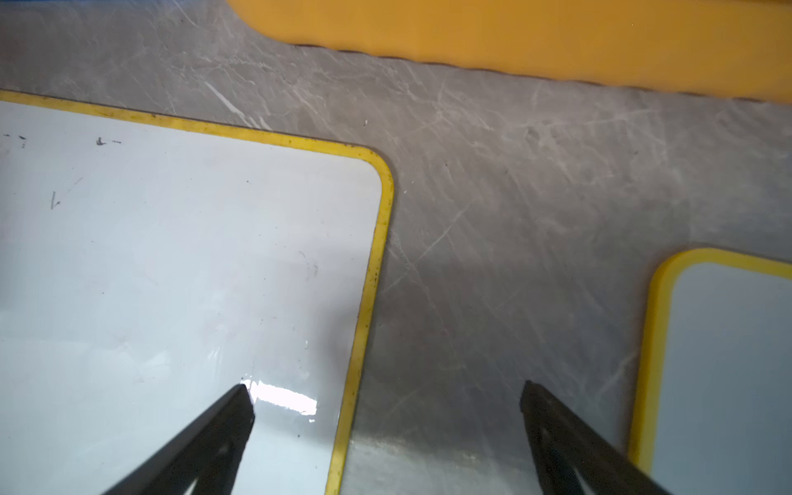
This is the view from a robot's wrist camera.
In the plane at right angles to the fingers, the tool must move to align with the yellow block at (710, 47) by 12.2 cm right and 10.3 cm up.
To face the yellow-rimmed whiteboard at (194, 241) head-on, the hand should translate 10.6 cm left and 2.1 cm up.
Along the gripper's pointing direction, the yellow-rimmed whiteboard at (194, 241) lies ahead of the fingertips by 7.1 cm.
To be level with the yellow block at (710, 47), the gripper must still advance 6.4 cm.
